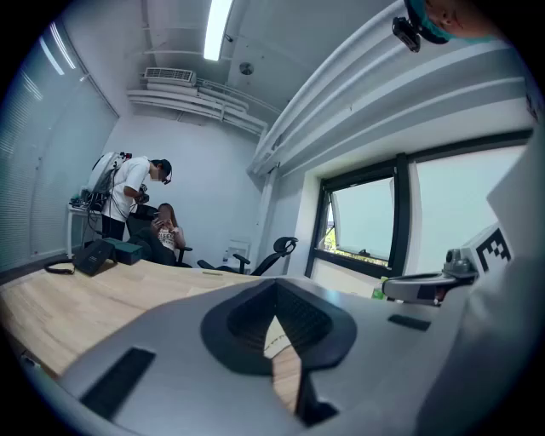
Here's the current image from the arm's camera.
Question: What's the distance to pixel (244, 248) from the camera position? Use a full sentence.
Answer: Looking through the camera, pixel (244, 248) is about 2.1 m away.

Question: Could you work out the distance between pixel (242, 215) and pixel (244, 248)? Use a full sentence.
Answer: Pixel (242, 215) and pixel (244, 248) are 0.6 m apart.

Question: What's the distance to pixel (261, 102) from the camera position? Use a full sentence.
Answer: Pixel (261, 102) is at a depth of 1.8 m.

Question: Find the depth of pixel (340, 185). Use a full sentence.
Answer: Pixel (340, 185) is at a depth of 1.3 m.

Question: Is pixel (202, 279) out past 0.4 m from the camera? Write 1 for yes and 0 for no.
Answer: 1

Question: Distance, pixel (202, 279) to pixel (187, 273)? Use a full sentence.
Answer: The distance from pixel (202, 279) to pixel (187, 273) is 0.1 m.

